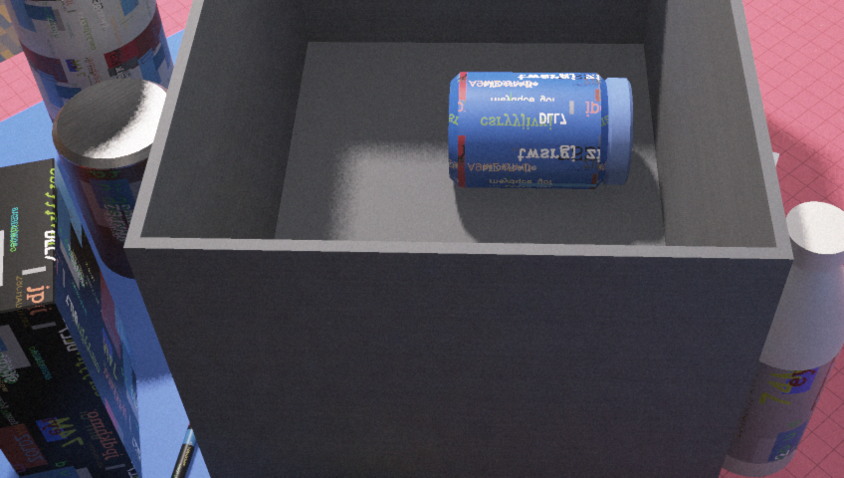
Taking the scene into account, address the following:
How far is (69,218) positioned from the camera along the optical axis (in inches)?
22.13

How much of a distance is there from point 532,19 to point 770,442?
369 millimetres

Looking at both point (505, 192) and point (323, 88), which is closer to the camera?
point (505, 192)

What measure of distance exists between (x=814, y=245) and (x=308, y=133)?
1.301 feet

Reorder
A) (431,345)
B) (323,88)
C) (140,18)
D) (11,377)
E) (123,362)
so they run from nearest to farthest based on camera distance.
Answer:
(431,345) → (11,377) → (123,362) → (140,18) → (323,88)

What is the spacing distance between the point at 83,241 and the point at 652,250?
0.991ft

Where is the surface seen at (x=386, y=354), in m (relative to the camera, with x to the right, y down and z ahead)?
(-0.015, 0.050, 0.499)

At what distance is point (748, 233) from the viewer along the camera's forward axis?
0.49 meters

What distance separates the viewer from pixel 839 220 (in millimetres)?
502

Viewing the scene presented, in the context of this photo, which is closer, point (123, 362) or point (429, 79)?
point (123, 362)

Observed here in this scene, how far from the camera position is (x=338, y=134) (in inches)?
31.13

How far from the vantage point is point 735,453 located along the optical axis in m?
0.61

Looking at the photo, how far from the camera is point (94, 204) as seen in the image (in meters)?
0.66

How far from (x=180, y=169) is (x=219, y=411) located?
0.390 ft

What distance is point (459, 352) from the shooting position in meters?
0.49

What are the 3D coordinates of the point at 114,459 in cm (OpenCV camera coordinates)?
(-16.2, 11.6, 60.2)

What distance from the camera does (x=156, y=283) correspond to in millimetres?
467
